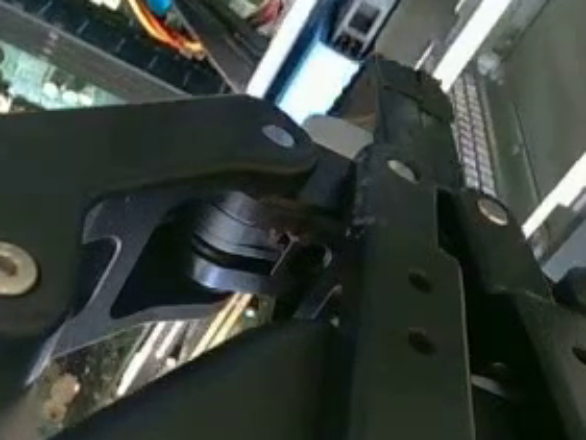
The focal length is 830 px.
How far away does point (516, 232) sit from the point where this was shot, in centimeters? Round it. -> 13 centimeters
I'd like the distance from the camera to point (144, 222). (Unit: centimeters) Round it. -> 10 centimeters
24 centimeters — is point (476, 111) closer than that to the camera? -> no
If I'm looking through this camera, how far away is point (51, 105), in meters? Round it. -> 0.38 meters
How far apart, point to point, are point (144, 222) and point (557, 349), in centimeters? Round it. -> 5 centimeters
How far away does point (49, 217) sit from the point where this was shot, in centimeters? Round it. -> 8 centimeters
